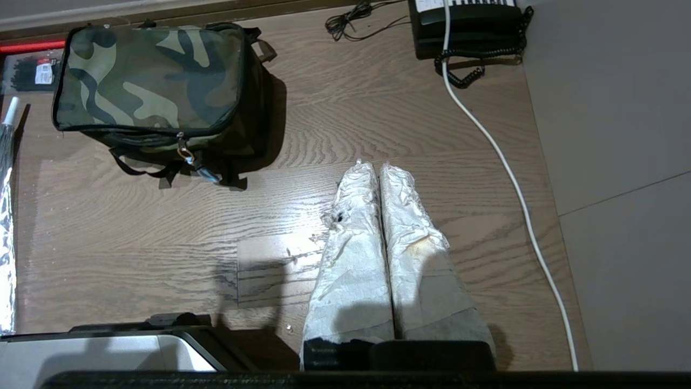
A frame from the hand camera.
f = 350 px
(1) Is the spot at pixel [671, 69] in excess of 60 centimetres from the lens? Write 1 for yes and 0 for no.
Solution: 0
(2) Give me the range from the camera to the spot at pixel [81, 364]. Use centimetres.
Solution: Approximately 39.3 centimetres
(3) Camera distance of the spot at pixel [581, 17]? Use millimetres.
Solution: Approximately 515 millimetres
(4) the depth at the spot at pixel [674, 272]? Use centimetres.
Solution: Approximately 40.5 centimetres
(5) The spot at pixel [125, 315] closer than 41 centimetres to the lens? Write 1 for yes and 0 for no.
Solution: 0
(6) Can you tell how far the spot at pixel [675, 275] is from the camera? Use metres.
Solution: Approximately 0.404 metres
